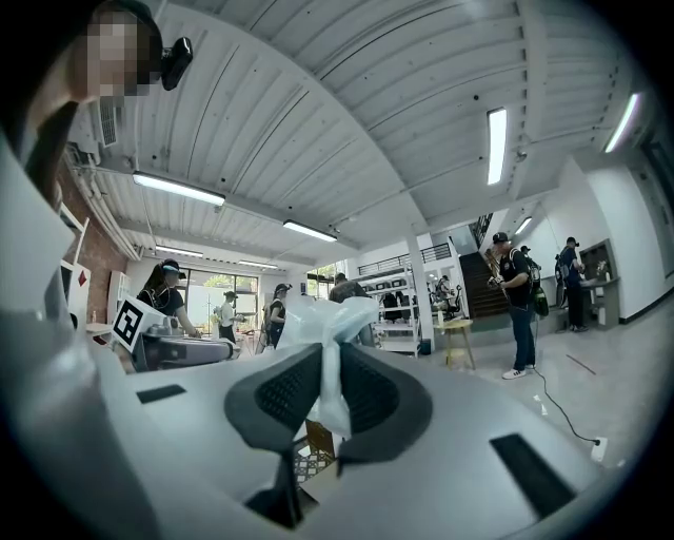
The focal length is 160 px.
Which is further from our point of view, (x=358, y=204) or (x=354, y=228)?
(x=354, y=228)

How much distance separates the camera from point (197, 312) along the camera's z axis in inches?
154.94

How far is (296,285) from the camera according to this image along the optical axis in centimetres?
525.4

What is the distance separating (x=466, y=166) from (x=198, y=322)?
7.26m

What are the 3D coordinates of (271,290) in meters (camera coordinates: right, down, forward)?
(-2.162, 0.810, 4.952)

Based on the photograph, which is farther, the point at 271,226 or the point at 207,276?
the point at 207,276

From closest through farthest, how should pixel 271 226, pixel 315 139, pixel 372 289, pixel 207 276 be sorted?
pixel 315 139, pixel 271 226, pixel 372 289, pixel 207 276

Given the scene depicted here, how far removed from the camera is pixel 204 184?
1.74m

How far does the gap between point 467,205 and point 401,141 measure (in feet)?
7.35

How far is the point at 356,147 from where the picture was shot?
1.59 metres

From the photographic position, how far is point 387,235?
387.6 cm

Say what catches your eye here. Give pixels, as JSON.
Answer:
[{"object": "bag", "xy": [332, 316]}]

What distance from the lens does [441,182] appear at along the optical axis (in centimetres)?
211.2

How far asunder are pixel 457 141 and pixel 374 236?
8.901ft

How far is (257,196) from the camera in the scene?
87.72 inches

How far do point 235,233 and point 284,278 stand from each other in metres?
2.41

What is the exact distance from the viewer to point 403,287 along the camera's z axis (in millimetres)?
3020

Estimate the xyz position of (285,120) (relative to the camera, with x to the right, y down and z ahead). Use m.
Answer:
(-0.505, -1.430, 1.202)
